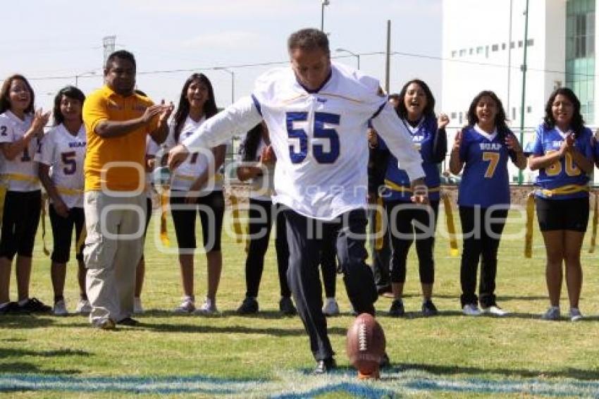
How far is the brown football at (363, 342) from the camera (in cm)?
746.1
